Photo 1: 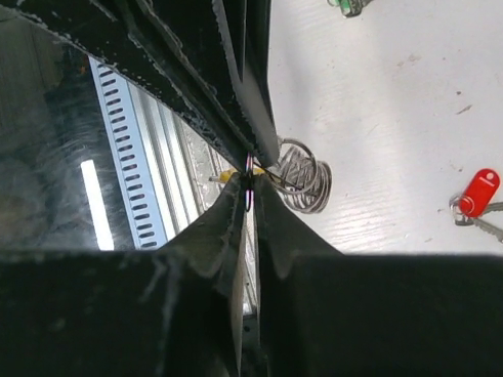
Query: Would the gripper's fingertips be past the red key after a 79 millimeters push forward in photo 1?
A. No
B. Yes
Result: A
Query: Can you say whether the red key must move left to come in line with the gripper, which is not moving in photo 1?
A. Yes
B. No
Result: A
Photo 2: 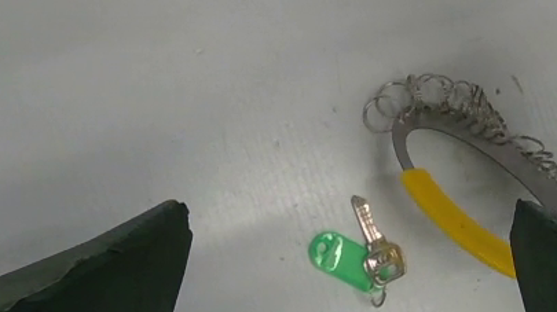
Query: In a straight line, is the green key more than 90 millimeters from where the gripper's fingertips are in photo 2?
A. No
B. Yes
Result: B
